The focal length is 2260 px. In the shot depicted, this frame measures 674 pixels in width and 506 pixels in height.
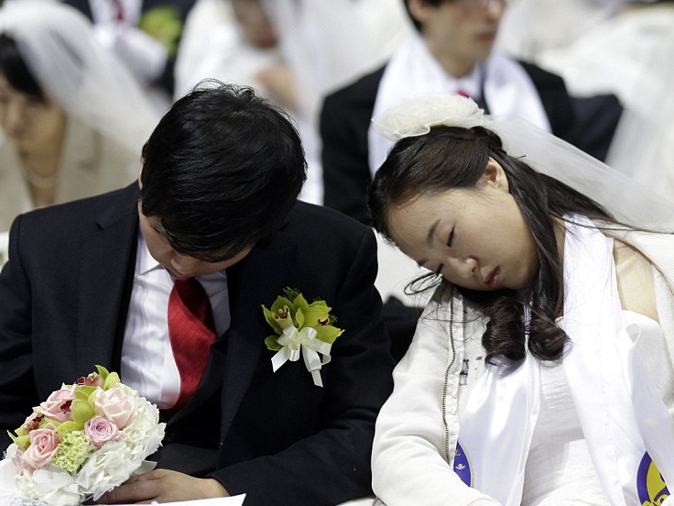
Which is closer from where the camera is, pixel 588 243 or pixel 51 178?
pixel 588 243

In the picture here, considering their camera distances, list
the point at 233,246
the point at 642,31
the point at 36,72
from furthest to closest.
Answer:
the point at 642,31 → the point at 36,72 → the point at 233,246

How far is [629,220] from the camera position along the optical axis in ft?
17.1

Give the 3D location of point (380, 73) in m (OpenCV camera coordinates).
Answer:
(0.17, -0.68, 8.65)

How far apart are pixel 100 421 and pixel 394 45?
740 cm

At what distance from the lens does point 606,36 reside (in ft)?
37.3

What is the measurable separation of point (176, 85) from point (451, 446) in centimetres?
701

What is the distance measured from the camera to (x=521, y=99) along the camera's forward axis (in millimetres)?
8469

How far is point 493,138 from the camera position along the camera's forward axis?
529 cm

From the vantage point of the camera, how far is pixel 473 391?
16.4ft

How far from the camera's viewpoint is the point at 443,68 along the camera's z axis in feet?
28.5

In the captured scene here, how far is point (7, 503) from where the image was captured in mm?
4407

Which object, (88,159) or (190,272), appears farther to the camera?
(88,159)

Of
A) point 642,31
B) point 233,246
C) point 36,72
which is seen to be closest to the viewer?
point 233,246

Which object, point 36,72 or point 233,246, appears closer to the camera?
point 233,246

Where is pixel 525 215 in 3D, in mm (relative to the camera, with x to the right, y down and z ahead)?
(413, -81, 4968)

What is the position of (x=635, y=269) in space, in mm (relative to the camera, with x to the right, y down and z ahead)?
(670, 38, 5063)

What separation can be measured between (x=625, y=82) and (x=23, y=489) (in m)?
6.33

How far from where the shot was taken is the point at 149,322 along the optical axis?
202 inches

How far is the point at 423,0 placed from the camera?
8.54 meters

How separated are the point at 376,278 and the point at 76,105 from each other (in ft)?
10.3

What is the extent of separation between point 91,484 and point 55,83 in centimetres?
447

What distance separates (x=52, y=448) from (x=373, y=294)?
1201 mm
